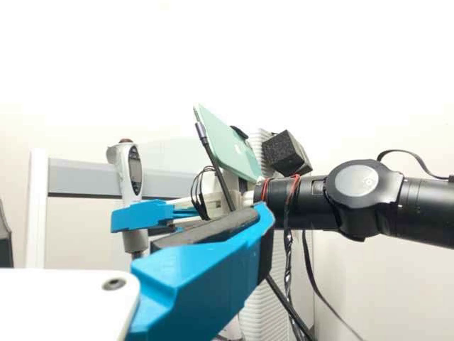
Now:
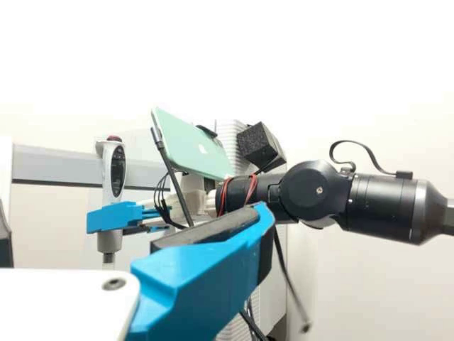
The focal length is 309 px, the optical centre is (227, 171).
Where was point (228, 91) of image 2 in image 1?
[250, 99]
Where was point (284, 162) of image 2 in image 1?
[311, 170]
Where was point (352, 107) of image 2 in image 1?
[379, 112]
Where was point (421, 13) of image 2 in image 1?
[449, 15]
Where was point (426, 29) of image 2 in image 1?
out of view
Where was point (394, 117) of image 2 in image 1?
[424, 122]
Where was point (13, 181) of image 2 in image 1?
[48, 193]
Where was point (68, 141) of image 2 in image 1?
[95, 152]
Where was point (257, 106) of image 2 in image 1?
[280, 113]
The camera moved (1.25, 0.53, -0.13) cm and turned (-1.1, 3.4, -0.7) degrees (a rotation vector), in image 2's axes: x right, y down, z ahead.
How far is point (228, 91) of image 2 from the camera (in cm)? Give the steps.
Match in image 1: (250, 99)
Lens distortion: small
Without the rotation = (250, 99) rotated by (1.1, -3.4, 0.7) degrees = (233, 93)
Disparity in x = 233 - 228 = 5 px, too small to triangulate
Depth by eye ≈ 95.7 cm
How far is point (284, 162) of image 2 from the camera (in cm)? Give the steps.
Match in image 1: (311, 170)
Lens distortion: small
Without the rotation = (311, 170) rotated by (1.1, -3.4, 0.7) degrees = (292, 165)
Disparity in x = 292 - 284 = 8 px, too small to triangulate
Depth by eye ≈ 58.7 cm
